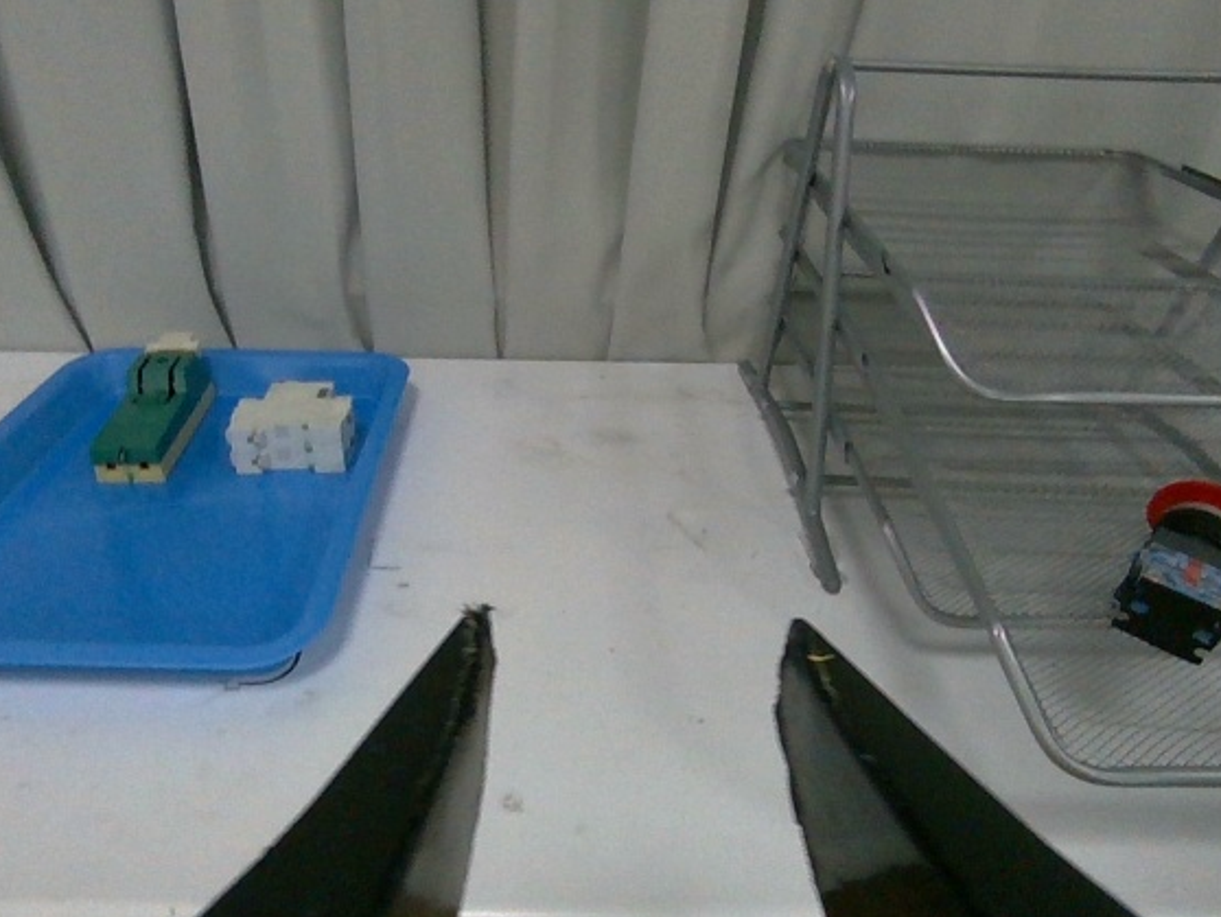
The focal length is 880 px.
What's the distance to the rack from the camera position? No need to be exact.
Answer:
I'd estimate 492 mm.
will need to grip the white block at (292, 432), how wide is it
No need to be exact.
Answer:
I'd estimate 81 mm.
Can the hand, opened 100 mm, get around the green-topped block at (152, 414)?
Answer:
yep
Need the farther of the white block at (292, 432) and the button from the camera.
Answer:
Looks like the white block.
